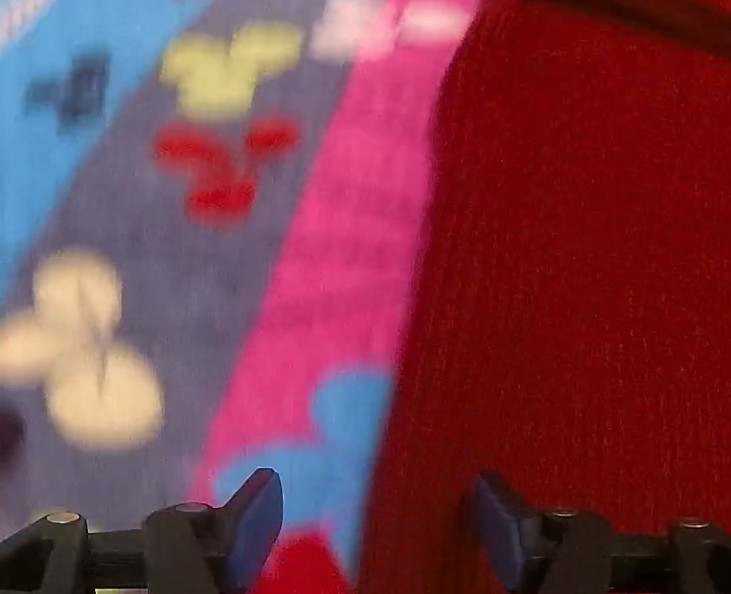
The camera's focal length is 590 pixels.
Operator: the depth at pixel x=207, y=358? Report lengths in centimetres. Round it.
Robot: around 19 centimeters
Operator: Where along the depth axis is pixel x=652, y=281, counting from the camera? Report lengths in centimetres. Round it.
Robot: around 22 centimeters
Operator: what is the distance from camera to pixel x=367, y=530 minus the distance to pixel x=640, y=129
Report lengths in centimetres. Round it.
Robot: around -10 centimeters
